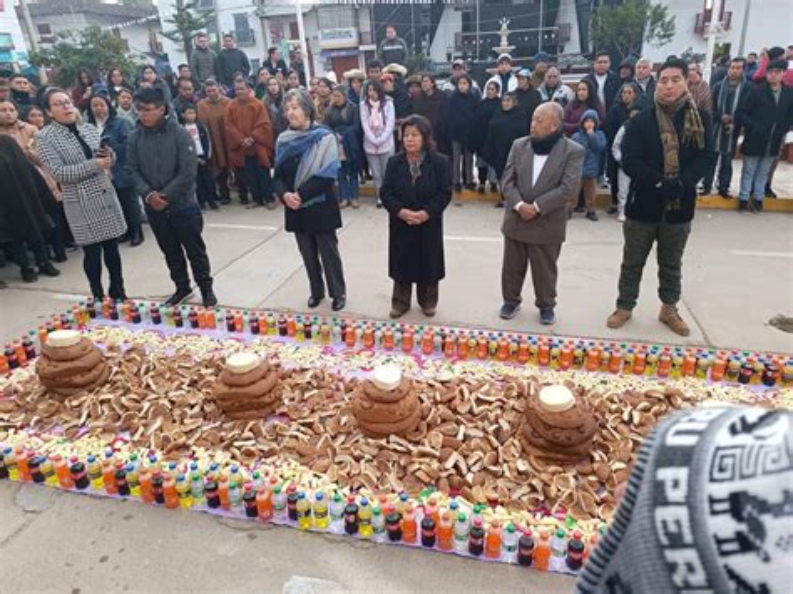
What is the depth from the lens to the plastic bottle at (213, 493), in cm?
275.0
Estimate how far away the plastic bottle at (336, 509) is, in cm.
266.0
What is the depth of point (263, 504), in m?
2.684
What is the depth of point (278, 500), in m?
2.697
